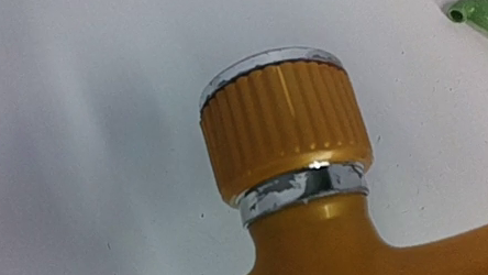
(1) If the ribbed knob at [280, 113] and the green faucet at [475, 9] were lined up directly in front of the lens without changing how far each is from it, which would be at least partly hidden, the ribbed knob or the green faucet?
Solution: the green faucet
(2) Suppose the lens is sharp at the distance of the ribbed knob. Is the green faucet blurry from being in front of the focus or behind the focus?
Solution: behind the focus
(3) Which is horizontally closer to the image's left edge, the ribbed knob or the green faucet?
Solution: the ribbed knob
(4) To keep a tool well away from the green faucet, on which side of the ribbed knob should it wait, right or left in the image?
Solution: left
